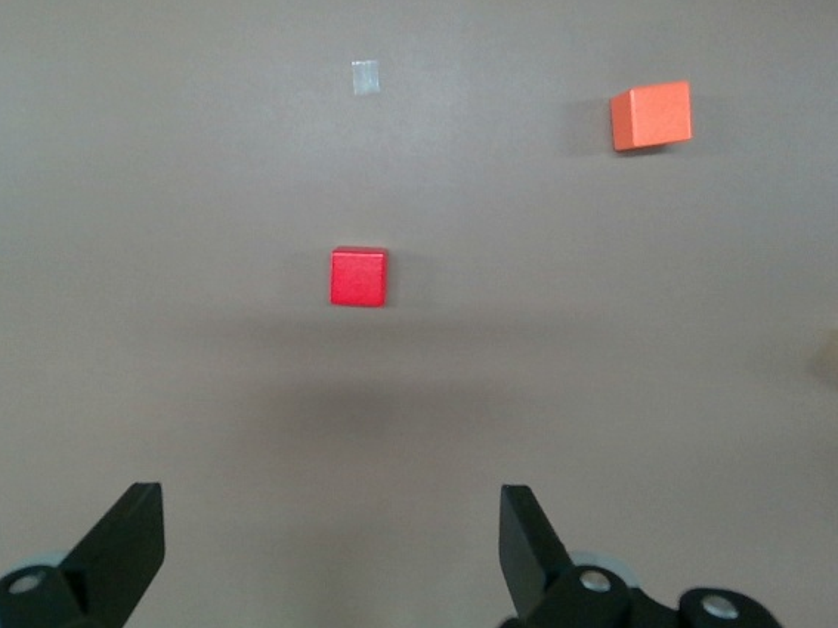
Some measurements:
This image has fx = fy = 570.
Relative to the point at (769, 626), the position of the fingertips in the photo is higher.
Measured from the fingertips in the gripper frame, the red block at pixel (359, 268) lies 0.1cm right, 4.3cm up and 35.8cm forward.
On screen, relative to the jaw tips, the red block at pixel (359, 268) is higher.
